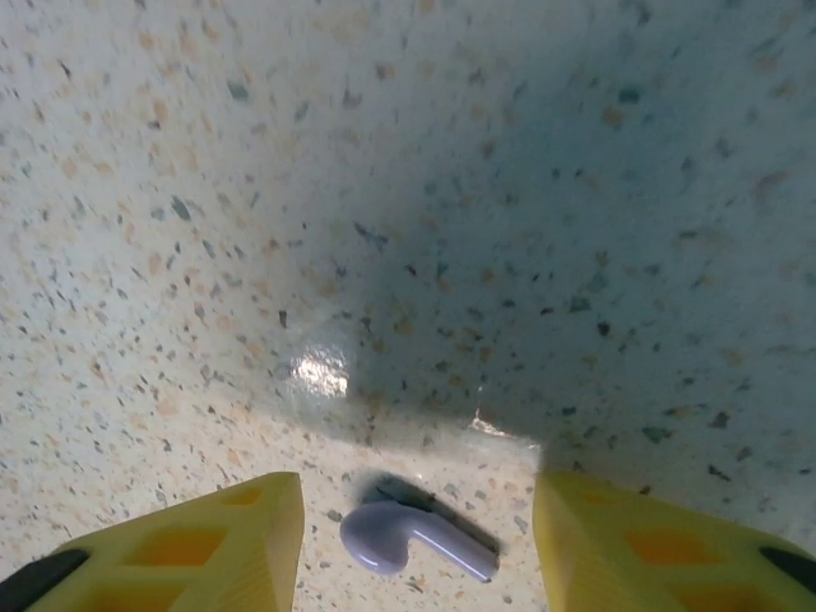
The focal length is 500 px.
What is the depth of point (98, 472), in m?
0.135
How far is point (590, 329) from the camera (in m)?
0.082
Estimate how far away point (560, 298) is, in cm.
8.2
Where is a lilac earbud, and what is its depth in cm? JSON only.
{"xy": [376, 534], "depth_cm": 10.2}
